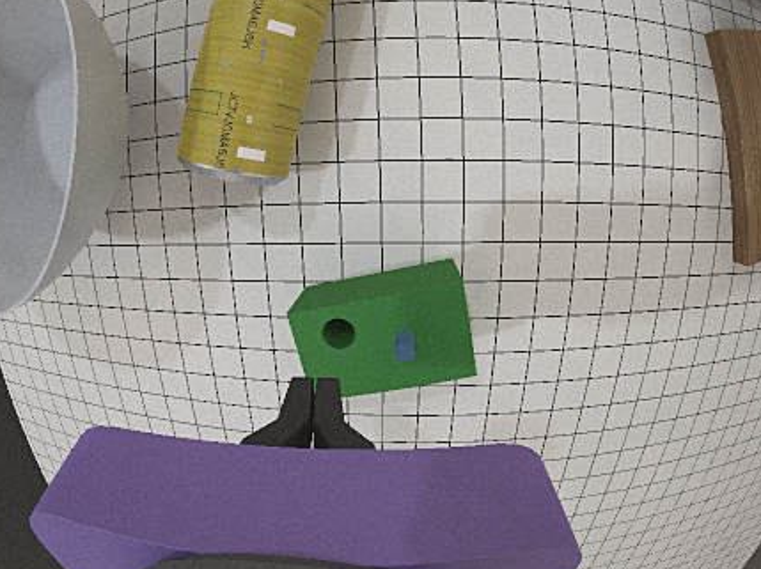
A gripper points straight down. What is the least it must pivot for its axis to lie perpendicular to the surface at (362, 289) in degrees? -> 90
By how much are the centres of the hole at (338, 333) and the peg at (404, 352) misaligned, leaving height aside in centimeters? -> 2.9
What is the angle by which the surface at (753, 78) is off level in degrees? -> 0
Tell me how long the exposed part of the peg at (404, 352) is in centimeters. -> 1.4
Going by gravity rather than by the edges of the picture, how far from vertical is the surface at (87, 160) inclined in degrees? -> 7
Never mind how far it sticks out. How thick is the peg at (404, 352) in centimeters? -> 0.9
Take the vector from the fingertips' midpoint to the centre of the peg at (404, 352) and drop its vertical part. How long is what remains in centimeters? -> 3.0
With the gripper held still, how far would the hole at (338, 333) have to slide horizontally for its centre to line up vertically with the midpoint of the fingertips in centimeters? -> 0.2
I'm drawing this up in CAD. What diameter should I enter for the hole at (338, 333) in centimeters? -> 1.5
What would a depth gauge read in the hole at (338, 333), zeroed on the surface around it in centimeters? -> 2.2
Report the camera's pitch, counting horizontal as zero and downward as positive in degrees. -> 72
